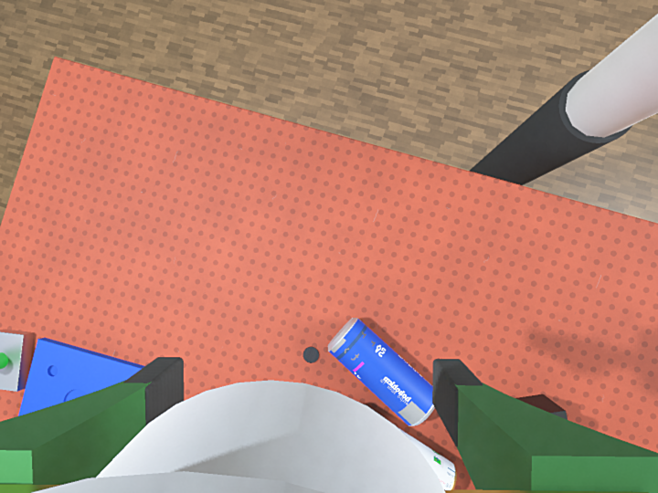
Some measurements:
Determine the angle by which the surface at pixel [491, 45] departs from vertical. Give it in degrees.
90
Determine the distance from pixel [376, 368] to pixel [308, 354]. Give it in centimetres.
9.9
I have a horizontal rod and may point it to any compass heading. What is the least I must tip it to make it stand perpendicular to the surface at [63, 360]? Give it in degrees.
90
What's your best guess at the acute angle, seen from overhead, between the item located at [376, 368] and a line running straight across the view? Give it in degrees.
42
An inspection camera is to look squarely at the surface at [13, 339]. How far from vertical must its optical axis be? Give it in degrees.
1
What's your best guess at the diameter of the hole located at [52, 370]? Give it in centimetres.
1.5
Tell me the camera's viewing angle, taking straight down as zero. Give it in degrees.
6
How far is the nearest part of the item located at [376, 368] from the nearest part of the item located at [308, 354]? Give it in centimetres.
2.3
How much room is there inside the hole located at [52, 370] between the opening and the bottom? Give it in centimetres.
0.5
